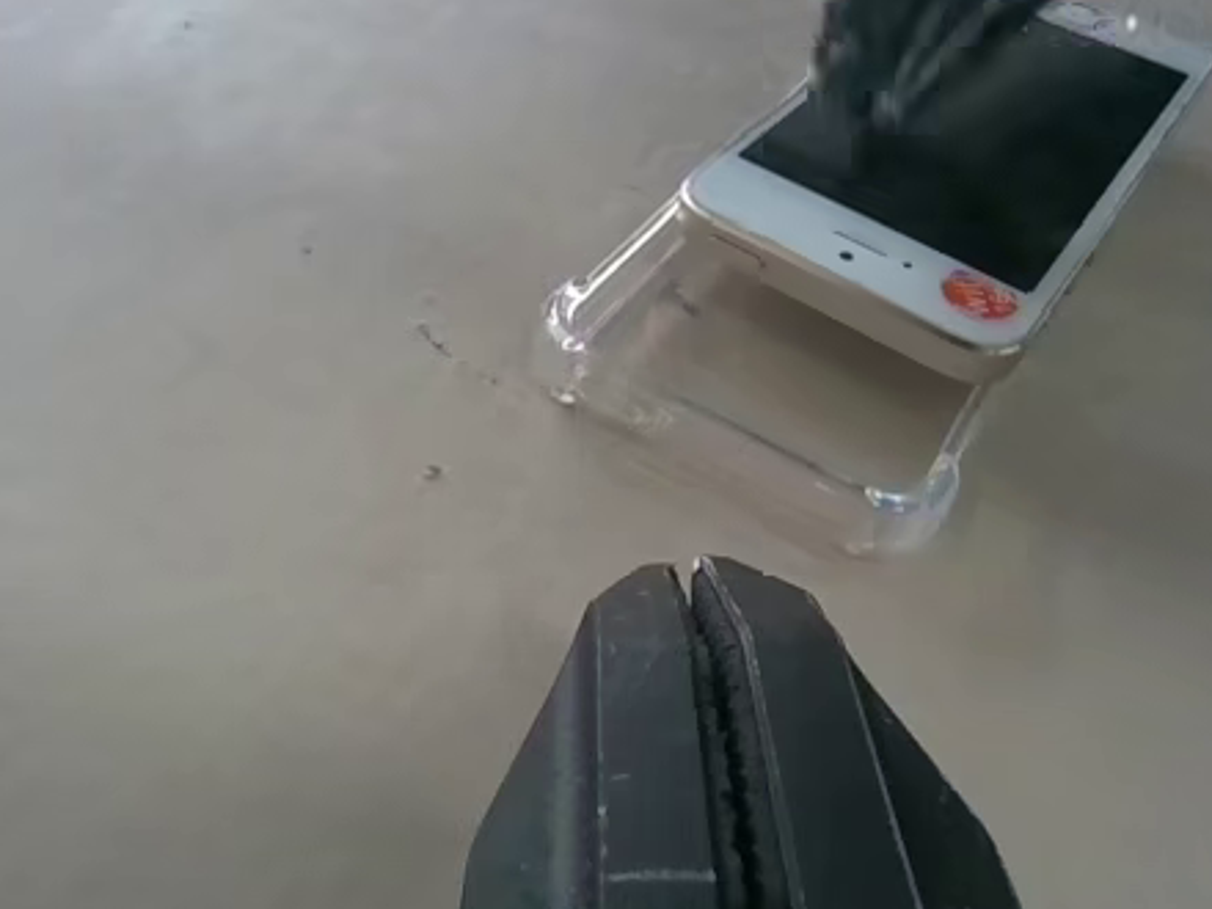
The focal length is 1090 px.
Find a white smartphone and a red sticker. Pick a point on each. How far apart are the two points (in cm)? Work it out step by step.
White smartphone: pixel (937, 241), depth ≈ 16.4 cm
Red sticker: pixel (976, 296), depth ≈ 15.7 cm
Gap in the image plane ≈ 1.0 cm
Depth gap = 16.4 - 15.7 = 0.7 cm
Distance = √(gap in the image plane² + depth gap²) = √(1.0² + 0.7²) = 1.2 cm
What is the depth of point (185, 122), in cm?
18.5
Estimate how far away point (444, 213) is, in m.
0.178
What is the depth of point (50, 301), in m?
0.155
